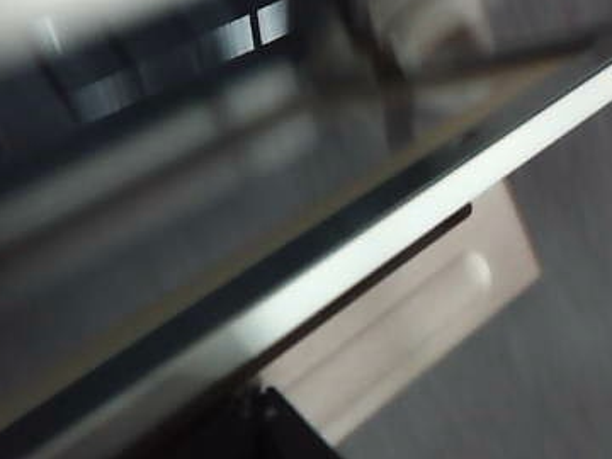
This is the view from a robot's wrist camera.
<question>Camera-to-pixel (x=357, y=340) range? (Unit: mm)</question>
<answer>144 mm</answer>
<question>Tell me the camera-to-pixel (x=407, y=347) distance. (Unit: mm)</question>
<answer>154 mm</answer>
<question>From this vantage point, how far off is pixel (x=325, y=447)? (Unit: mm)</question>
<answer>105 mm</answer>
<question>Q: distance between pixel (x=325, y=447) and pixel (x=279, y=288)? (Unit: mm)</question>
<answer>27 mm</answer>
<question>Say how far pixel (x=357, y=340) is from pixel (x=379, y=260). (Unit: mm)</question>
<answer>21 mm</answer>
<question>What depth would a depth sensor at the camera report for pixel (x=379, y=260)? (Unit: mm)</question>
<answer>130 mm</answer>
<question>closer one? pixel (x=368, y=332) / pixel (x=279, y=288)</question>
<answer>pixel (x=279, y=288)</answer>
